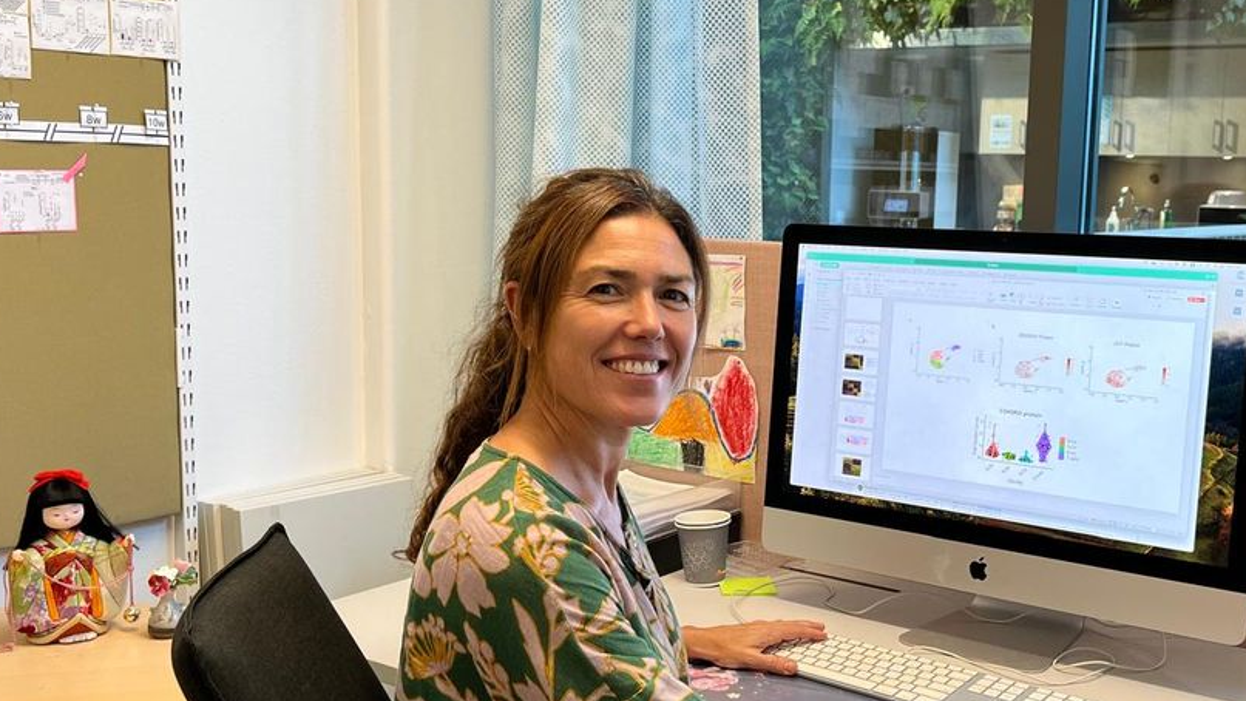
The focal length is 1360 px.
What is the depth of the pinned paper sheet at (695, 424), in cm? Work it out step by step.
Endpoints: (628, 451), (756, 451)
Physical size ≈ 18.4 cm
Apparent size = 756 - 628 = 128 px
Distance = focal length · physical size / apparent size = 1360 · 18.4 / 128 = 195.5 cm
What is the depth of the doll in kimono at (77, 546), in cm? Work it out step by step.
Endpoints: (65, 468), (65, 644)
Physical size ≈ 21.5 cm
Apparent size = 644 - 468 = 176 px
Distance = focal length · physical size / apparent size = 1360 · 21.5 / 176 = 166.1 cm
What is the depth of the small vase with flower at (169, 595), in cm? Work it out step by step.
Endpoints: (173, 563), (172, 637)
Physical size ≈ 9.2 cm
Apparent size = √((173 - 172)² + (637 - 563)²) = 74 px
Distance = focal length · physical size / apparent size = 1360 · 9.2 / 74 = 169.1 cm
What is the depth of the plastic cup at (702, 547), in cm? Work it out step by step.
Endpoints: (703, 508), (703, 586)
Physical size ≈ 10.3 cm
Apparent size = 586 - 508 = 78 px
Distance = focal length · physical size / apparent size = 1360 · 10.3 / 78 = 179.6 cm
